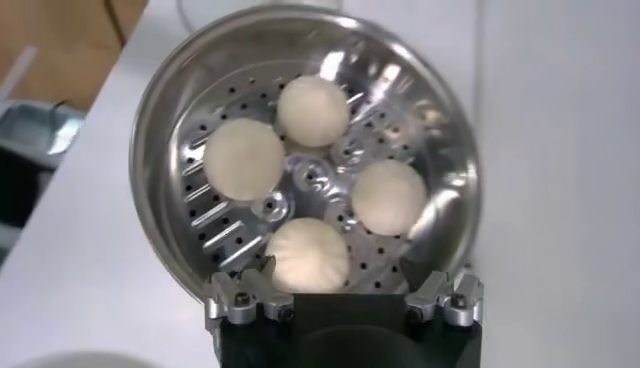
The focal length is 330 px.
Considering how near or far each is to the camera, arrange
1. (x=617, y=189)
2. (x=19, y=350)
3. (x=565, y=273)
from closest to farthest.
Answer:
(x=19, y=350), (x=565, y=273), (x=617, y=189)

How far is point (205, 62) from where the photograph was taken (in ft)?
1.005

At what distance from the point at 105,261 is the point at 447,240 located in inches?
15.66

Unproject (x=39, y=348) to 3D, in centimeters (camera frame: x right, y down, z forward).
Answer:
(-31.4, 18.0, 36.0)

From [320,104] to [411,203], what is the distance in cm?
12.9

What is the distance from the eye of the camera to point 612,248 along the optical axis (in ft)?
1.563

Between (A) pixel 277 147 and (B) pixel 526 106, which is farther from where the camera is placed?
(B) pixel 526 106

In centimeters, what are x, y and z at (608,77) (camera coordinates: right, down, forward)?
(50.3, -19.1, 57.4)

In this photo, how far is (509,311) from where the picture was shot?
16.95 inches

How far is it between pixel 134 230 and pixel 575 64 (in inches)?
29.43

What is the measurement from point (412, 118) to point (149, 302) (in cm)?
38.4

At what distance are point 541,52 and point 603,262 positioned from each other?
0.352 metres

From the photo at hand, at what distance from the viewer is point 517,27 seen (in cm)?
58.1

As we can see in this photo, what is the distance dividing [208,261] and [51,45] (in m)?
1.476

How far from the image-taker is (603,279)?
461 millimetres

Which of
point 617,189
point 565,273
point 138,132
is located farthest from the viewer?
point 617,189

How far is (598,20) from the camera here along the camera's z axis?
60.8 cm

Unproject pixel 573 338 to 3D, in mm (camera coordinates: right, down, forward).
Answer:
(330, 202, 428)

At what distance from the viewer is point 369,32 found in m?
0.329

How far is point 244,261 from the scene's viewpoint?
0.984ft

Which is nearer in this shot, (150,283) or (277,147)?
(277,147)

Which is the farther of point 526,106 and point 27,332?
point 526,106

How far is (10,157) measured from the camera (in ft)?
2.497
